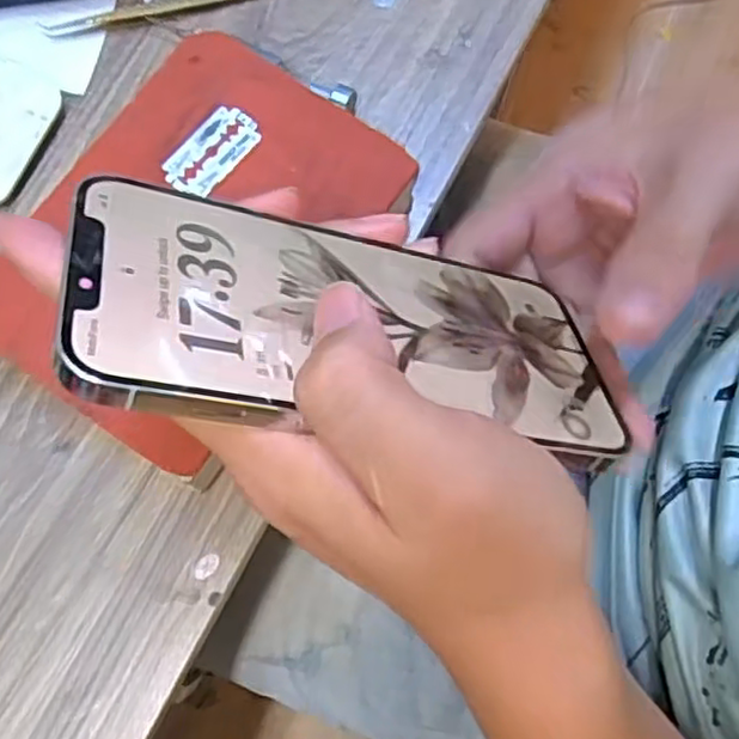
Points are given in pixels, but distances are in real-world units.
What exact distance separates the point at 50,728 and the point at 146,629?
0.165 feet

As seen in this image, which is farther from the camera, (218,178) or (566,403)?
(218,178)

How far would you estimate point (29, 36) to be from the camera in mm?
372

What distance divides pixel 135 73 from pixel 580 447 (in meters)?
0.280

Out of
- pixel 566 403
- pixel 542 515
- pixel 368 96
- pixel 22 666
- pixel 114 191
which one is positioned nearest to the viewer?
pixel 542 515

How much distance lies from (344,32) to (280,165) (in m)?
0.101

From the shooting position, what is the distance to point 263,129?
327 millimetres

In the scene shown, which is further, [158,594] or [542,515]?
[158,594]

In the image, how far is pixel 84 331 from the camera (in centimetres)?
17.5

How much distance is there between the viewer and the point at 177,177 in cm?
32.0

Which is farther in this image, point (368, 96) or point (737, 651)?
point (368, 96)

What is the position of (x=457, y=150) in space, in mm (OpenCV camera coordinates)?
(41, -104, 373)

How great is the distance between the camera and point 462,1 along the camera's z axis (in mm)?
388

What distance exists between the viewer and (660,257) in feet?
0.732

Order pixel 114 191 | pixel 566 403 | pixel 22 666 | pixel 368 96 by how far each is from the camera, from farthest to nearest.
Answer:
1. pixel 368 96
2. pixel 22 666
3. pixel 566 403
4. pixel 114 191

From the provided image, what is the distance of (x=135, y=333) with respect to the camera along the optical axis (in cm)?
18.0

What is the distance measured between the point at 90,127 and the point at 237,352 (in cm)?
23.2

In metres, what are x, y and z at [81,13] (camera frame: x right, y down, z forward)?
(-0.136, -0.168, 0.374)

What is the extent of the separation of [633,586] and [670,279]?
23.4 cm

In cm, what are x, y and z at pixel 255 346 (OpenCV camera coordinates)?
(-2.8, -0.6, 19.4)

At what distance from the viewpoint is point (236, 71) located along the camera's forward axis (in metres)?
0.333

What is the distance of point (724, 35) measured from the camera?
1.291 meters
